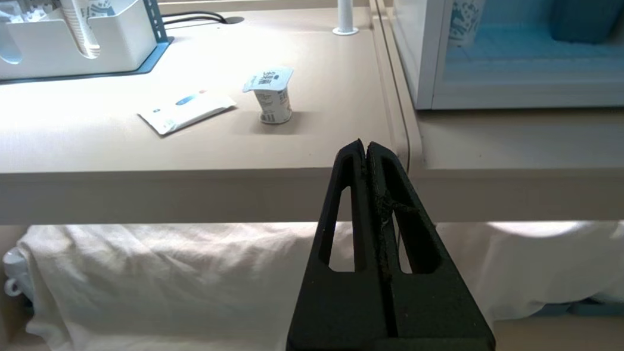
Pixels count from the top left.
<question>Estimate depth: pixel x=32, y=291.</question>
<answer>Approx. 84.9cm.</answer>
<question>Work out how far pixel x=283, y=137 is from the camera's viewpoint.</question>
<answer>Approx. 53.0cm.</answer>
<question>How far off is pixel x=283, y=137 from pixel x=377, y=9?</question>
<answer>Approx. 53.5cm.</answer>
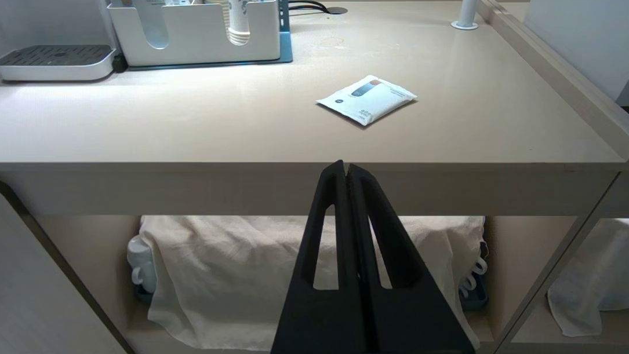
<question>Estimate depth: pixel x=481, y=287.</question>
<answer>Approx. 80.8cm.</answer>
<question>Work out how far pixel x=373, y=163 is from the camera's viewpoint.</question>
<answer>Approx. 46.4cm.</answer>
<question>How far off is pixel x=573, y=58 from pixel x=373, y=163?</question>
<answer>Approx. 42.5cm.</answer>
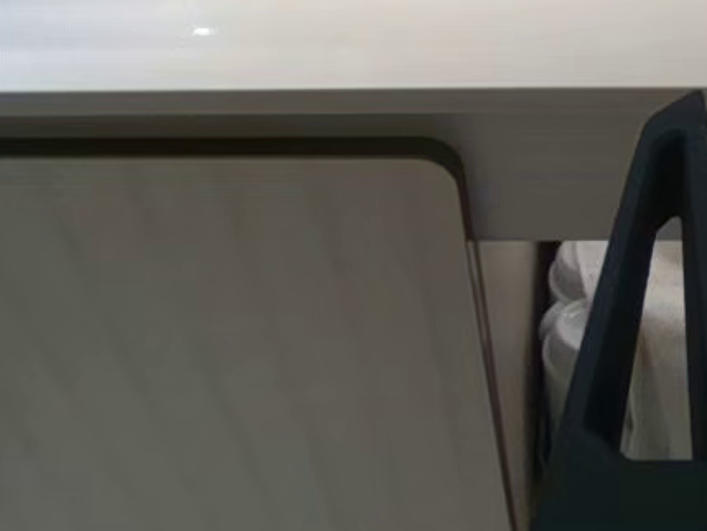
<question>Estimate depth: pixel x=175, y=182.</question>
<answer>Approx. 53.4cm.</answer>
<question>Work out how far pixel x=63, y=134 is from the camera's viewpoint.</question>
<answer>Approx. 54.2cm.</answer>
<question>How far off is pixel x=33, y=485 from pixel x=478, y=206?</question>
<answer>Approx. 39.1cm.</answer>
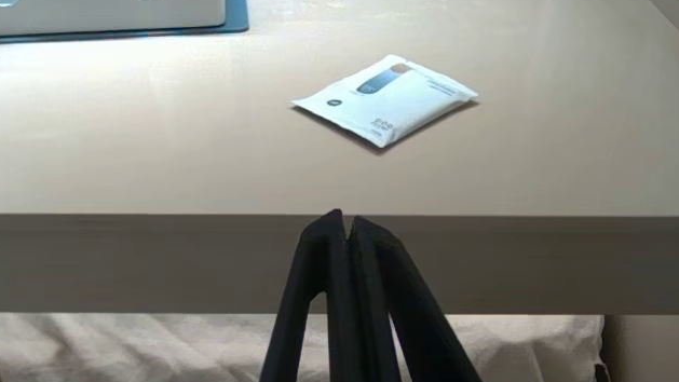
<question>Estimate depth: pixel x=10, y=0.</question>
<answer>Approx. 66.2cm.</answer>
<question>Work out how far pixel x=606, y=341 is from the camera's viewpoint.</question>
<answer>Approx. 83.4cm.</answer>
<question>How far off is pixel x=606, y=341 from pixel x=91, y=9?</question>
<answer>Approx. 67.1cm.</answer>
